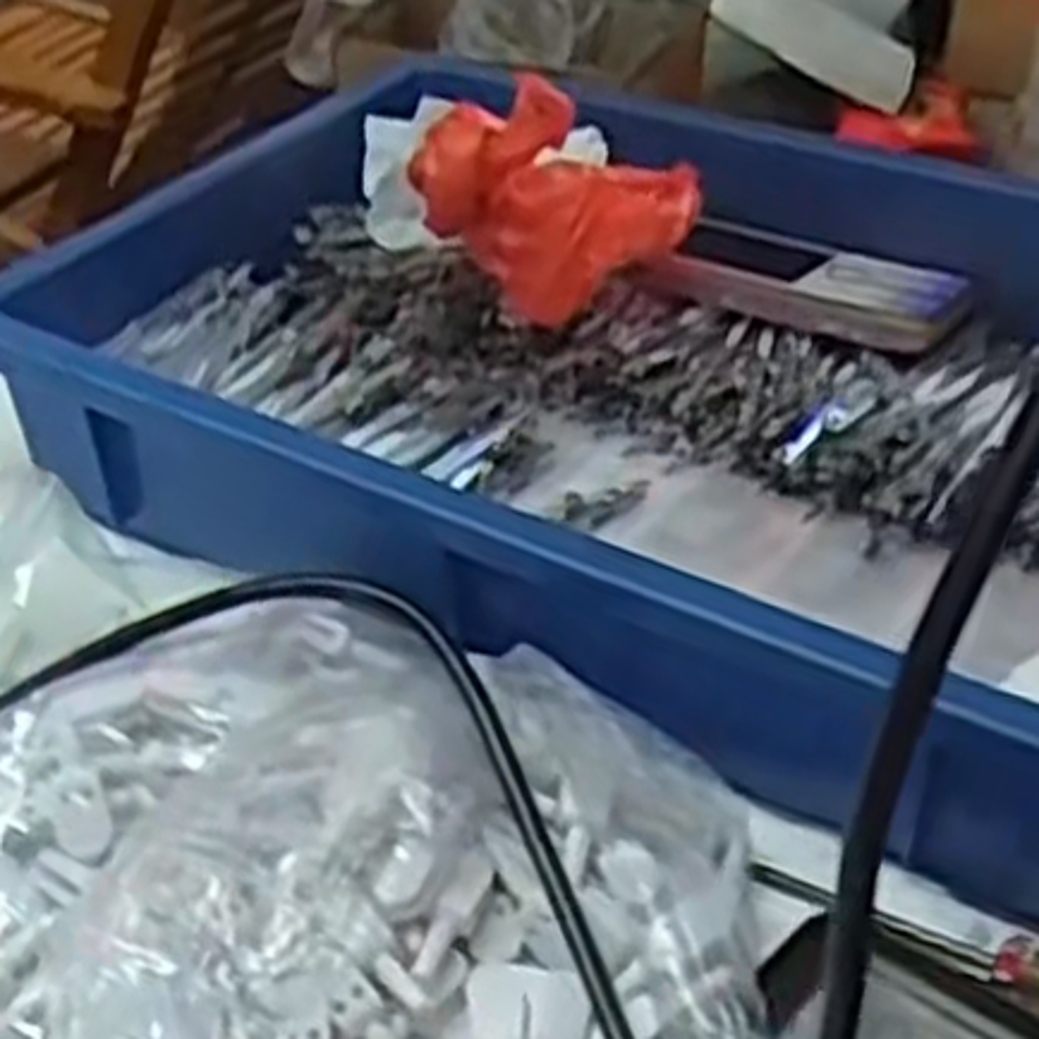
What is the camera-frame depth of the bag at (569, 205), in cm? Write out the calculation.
Edge pixels: (462, 101), (625, 270)
Actual size across the view ≈ 8.7 cm
Apparent size = sqrt((625 - 462)^2 + (270 - 101)^2) = 235 px
Focal length ≈ 1630 px
Depth = focal length * actual size / apparent size = 1630 * 8.7 / 235 = 60.3 cm
